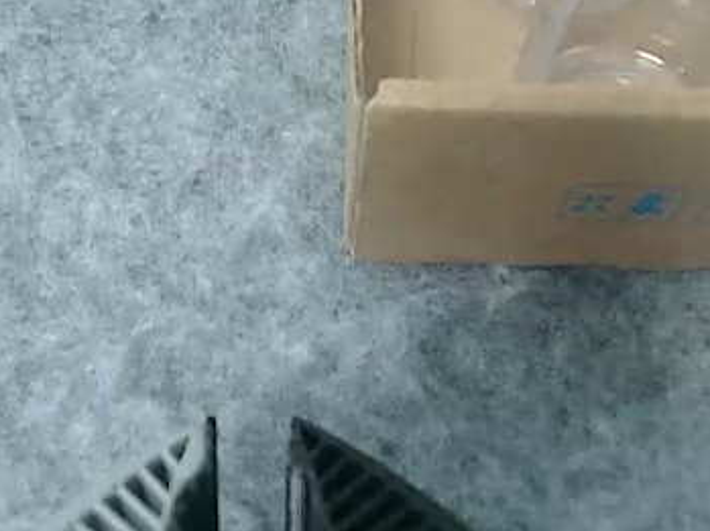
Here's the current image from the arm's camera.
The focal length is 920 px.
(1) What distance is the spot at (x=322, y=365) from the camera at in cm? Just the number.
Solution: 16.1
(2) how far away is the spot at (x=186, y=33) from the camera in this shot
Answer in cm. Just the number.
Solution: 18.4
(3) I'd like the distance from the camera to the spot at (x=387, y=324). Answer in cm. Just the number.
Solution: 16.3
(4) Find the distance between the spot at (x=485, y=385) and the camera. Answer in cm. Just the number.
Solution: 15.9
(5) Let me know the depth of the spot at (x=458, y=389). Answer in cm. Just the number.
Solution: 15.9
